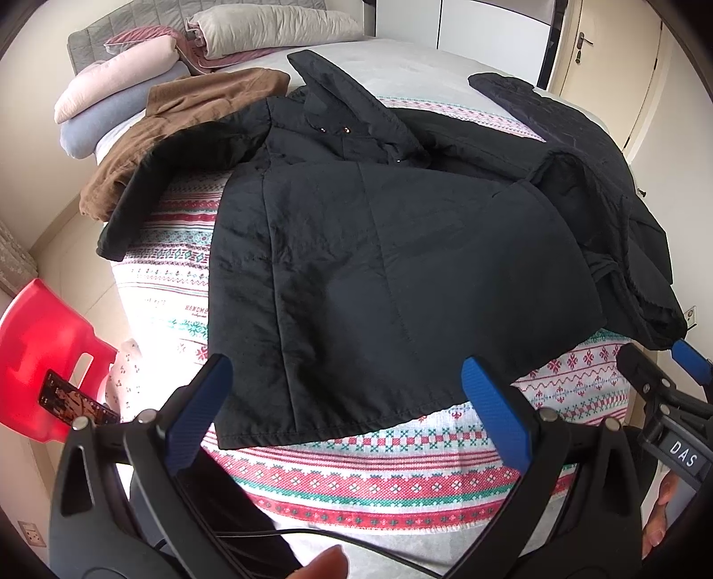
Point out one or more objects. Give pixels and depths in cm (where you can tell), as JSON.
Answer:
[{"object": "brown garment", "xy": [177, 121], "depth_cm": 46.6}, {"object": "red stool", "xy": [39, 352]}, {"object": "large black coat", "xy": [391, 267], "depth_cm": 24.9}]

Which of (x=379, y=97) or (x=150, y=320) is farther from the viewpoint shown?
(x=379, y=97)

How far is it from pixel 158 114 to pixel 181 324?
610mm

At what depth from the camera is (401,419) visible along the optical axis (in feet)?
0.603

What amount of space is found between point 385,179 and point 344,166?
5.3 cm

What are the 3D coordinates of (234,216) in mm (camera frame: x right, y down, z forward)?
(-138, -83, 312)

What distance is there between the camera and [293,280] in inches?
10.46

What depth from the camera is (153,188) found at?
0.962ft

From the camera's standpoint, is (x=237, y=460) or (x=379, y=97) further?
(x=379, y=97)

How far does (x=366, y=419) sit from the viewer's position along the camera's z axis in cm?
18.5

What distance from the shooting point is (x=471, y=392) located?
101 mm

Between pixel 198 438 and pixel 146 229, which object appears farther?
pixel 146 229

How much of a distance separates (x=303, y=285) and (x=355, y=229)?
0.269ft

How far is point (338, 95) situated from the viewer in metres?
0.302

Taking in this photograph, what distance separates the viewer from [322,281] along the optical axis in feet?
0.889

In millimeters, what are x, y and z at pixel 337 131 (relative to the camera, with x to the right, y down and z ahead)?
(-15, -242, 391)

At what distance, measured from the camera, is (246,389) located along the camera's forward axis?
197 mm

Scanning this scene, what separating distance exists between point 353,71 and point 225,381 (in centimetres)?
92.8
